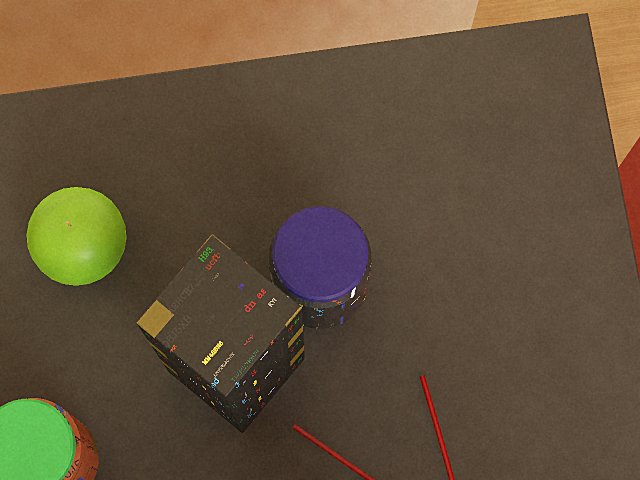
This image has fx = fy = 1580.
Distance of the jar seen at (321,264) from the lens (m)?
About 1.159m from the camera.
closest to cam between the box seen at (226,333) and point (183,444)?
The box seen at (226,333) is nearer.
The box seen at (226,333) from the jar seen at (321,264), distance (m)?
It comes to 0.149m.
Which is nearer in depth, point (605,68) or point (502,34)?
It's point (502,34).
Which of point (428,401) and point (221,364) is the camera farther from?
That's point (428,401).
What distance separates point (276,253) from the camera (m)?
Estimated at 1.161m.
Please tell me the depth of point (59,472) as seen from the camera. Use m.
Its depth is about 1.121m.
